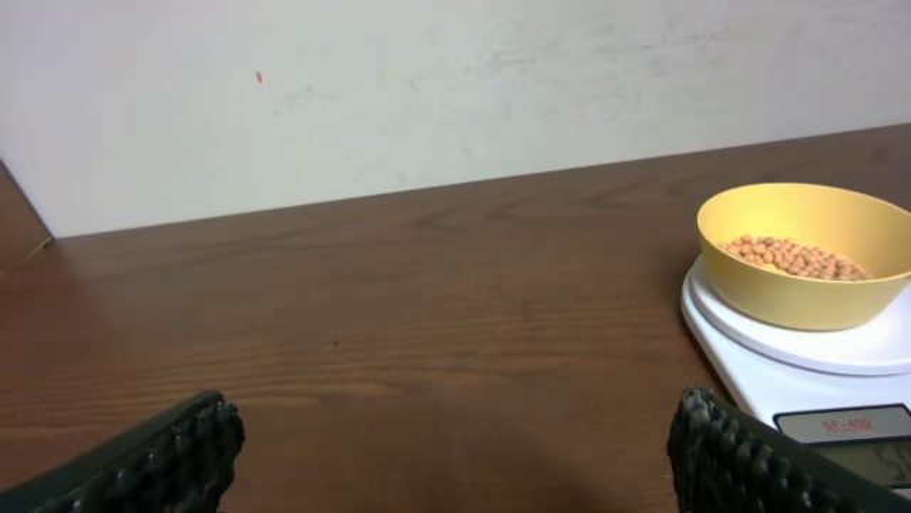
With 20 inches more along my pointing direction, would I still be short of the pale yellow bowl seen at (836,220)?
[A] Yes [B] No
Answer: [B] No
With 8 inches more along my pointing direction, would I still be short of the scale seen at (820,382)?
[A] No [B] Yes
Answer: [A] No
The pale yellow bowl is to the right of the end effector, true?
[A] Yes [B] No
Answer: [A] Yes
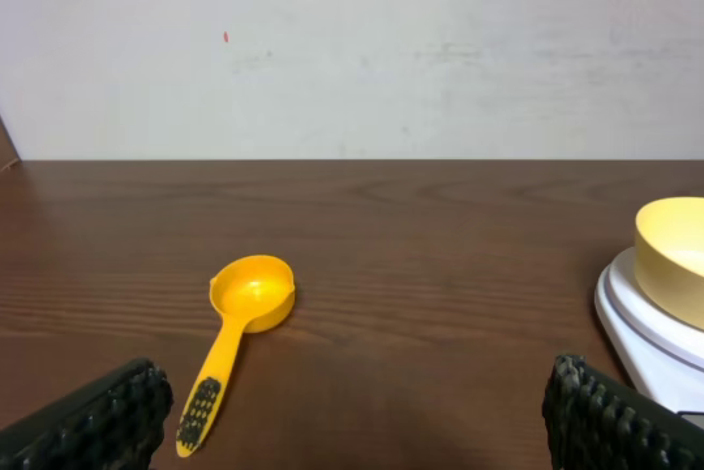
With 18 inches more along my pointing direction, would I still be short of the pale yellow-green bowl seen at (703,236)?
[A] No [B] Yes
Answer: [A] No
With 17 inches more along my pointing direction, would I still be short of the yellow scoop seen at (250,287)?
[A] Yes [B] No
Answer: [B] No
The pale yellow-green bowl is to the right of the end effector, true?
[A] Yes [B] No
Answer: [A] Yes
